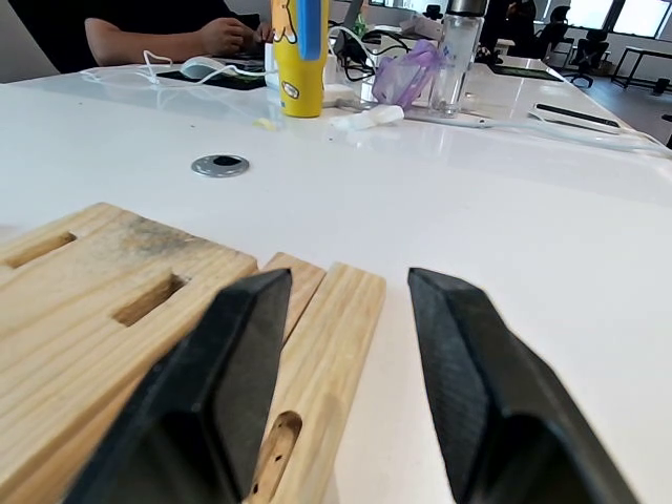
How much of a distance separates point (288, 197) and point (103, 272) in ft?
0.558

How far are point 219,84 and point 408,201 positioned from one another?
592 mm

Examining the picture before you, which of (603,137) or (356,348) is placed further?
(603,137)

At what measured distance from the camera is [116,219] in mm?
209

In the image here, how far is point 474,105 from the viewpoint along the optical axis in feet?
2.264

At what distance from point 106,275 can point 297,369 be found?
0.116m

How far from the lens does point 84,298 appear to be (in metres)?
0.154

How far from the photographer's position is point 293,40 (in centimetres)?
47.3

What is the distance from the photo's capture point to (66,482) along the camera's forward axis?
0.342ft

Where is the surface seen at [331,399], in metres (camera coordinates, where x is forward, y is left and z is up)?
(0.129, 0.004, -0.053)

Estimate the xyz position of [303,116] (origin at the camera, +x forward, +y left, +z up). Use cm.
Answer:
(54.0, 6.2, 25.7)

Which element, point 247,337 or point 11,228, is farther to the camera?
point 11,228

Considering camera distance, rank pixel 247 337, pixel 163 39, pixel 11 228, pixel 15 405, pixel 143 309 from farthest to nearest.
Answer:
pixel 163 39 > pixel 11 228 > pixel 143 309 > pixel 15 405 > pixel 247 337

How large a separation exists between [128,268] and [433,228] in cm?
22.5

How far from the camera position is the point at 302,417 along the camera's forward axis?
0.121 metres

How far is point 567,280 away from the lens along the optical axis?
231 millimetres

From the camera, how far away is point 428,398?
8.3 cm

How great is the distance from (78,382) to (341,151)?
371 mm

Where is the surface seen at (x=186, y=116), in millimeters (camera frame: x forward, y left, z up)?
(489, 236, 233)

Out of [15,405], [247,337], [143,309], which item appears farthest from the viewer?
[143,309]

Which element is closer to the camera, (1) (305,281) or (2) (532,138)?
(1) (305,281)

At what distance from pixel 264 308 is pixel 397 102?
616 mm

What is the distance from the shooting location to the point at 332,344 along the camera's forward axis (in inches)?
5.82
